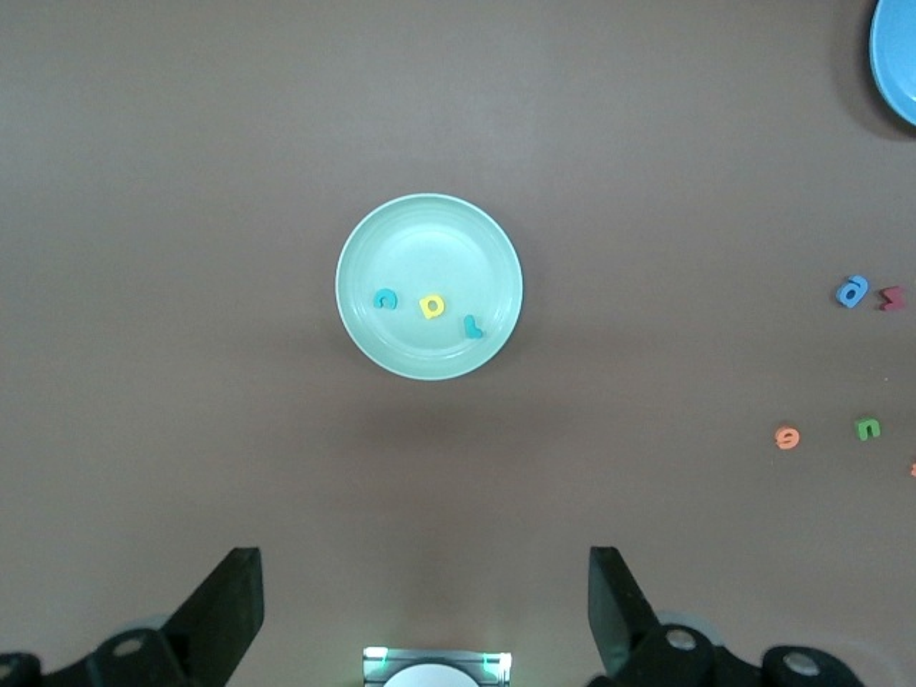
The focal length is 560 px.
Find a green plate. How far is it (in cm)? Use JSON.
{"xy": [431, 286], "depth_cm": 60.5}
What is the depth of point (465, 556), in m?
0.691
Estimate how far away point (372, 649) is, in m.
0.726
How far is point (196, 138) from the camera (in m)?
0.571
